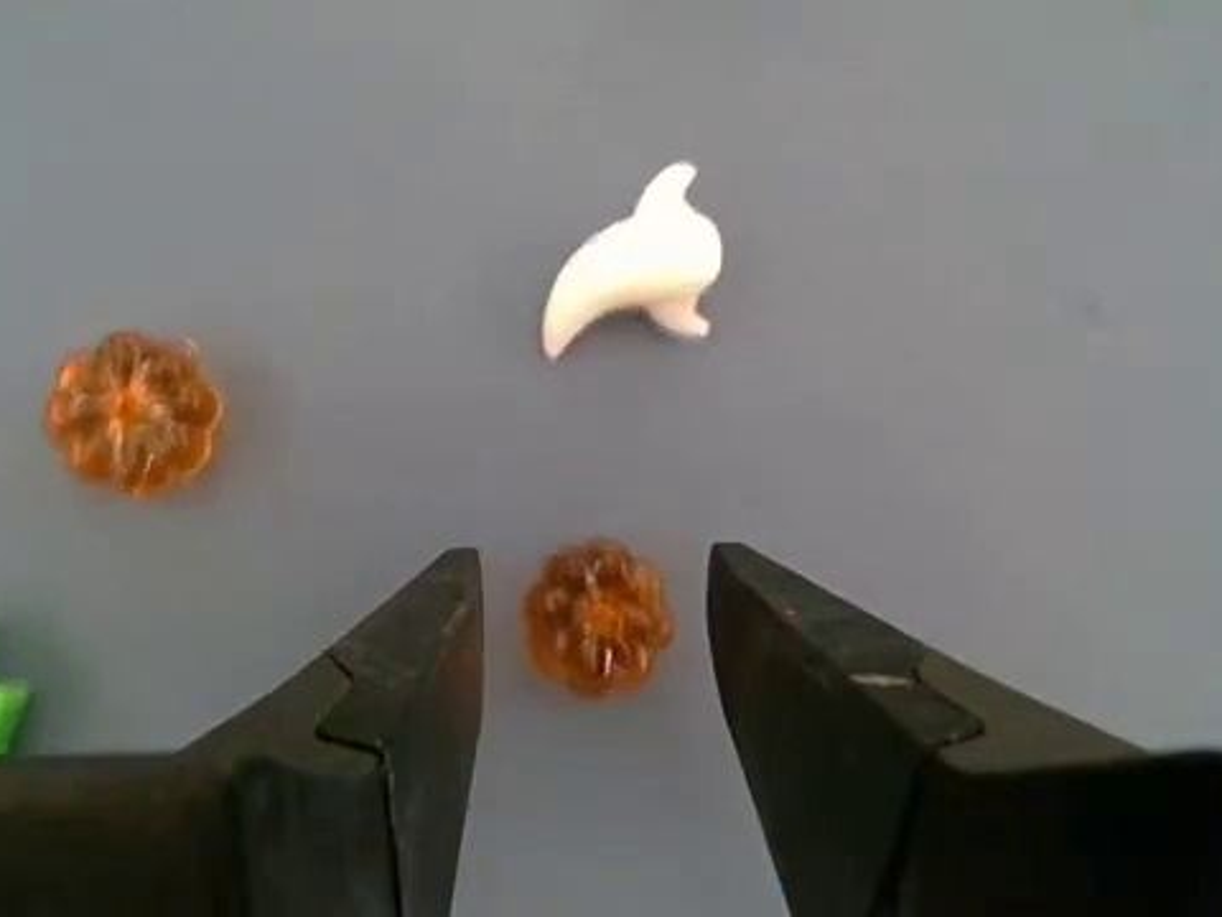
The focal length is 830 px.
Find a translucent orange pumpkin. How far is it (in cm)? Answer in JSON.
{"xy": [136, 406], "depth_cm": 11.5}
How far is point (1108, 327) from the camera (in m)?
0.15
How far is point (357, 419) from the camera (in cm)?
12.9
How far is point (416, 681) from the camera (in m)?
0.07
